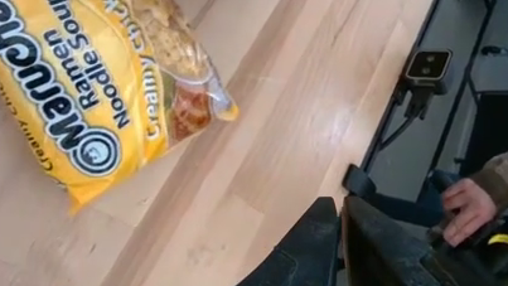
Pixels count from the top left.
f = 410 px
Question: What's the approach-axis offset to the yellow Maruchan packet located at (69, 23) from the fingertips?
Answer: Around 9.8 centimetres

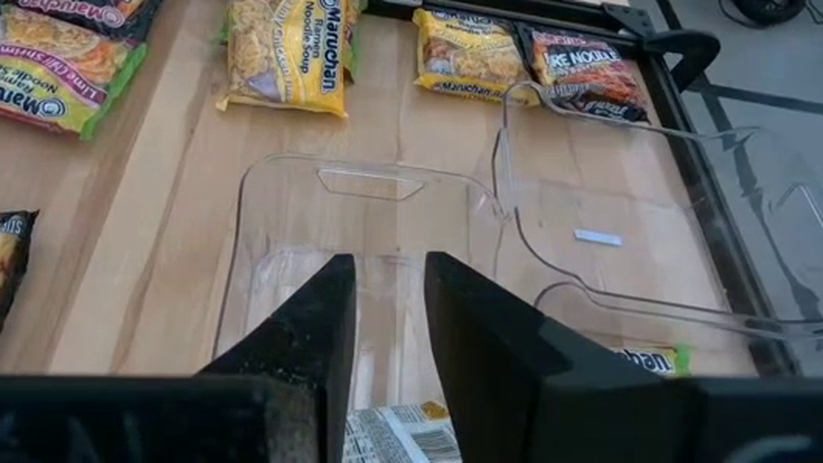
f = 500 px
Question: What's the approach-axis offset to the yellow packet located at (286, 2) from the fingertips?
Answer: Around 40.0 centimetres

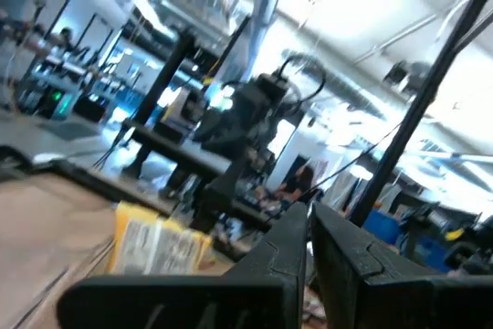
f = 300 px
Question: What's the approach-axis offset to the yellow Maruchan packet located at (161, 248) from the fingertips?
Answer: Around 21.6 centimetres

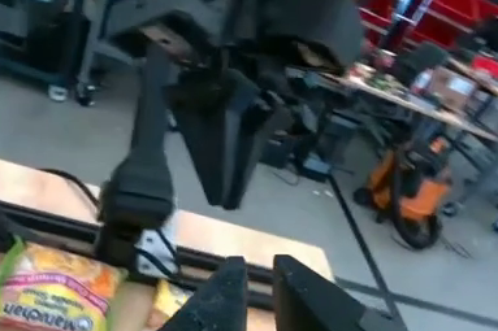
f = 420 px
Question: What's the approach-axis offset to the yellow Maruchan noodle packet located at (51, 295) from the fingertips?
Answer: Around 30.1 centimetres

